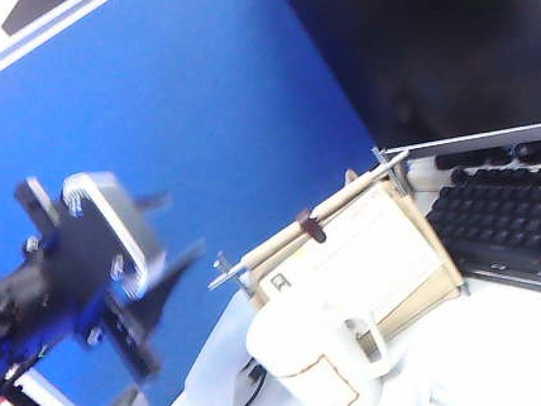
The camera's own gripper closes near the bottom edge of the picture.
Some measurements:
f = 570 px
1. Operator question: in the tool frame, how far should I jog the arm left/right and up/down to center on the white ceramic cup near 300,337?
To line the gripper up with the white ceramic cup near 300,337 in its own frame, it should move 3 cm left and 30 cm down.
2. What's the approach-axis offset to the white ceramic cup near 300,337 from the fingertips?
The white ceramic cup near 300,337 lies ahead of the gripper tips, along the gripper axis, by 29 cm.
